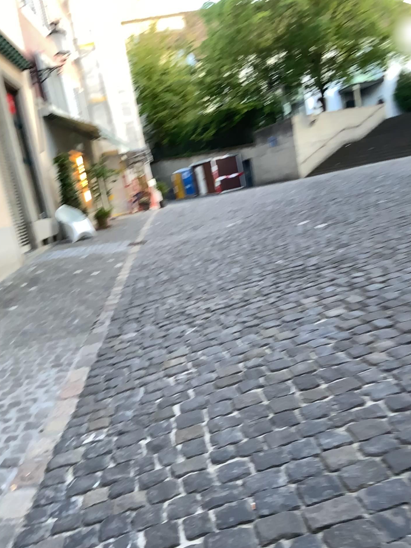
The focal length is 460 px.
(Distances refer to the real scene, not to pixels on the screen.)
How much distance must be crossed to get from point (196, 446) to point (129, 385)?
2.89ft

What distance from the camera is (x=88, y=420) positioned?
8.52 feet

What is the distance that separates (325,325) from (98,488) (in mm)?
1733

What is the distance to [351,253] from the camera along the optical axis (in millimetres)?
4532

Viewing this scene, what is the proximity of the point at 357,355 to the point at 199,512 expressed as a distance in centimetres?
130

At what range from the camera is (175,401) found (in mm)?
2579

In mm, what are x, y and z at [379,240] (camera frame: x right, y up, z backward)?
(1763, 342, -4702)

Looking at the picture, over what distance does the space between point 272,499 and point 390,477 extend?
0.43 metres

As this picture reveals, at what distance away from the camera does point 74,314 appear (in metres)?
4.63

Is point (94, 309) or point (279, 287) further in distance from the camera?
point (94, 309)

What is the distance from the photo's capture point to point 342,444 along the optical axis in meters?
1.91

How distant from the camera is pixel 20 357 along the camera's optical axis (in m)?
3.70

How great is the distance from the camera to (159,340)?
3.51 m

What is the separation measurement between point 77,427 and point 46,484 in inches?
17.0

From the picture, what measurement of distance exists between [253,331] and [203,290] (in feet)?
4.50

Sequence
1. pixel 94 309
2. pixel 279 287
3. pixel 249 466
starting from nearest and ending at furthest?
pixel 249 466 → pixel 279 287 → pixel 94 309

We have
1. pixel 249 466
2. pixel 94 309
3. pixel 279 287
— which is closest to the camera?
pixel 249 466

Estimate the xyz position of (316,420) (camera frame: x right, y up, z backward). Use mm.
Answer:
(501, -663, -2110)

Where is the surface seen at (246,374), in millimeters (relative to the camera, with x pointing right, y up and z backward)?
(237, -580, -2672)

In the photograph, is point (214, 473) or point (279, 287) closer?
point (214, 473)

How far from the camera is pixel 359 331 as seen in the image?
2.86m

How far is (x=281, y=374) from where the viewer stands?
8.46 ft
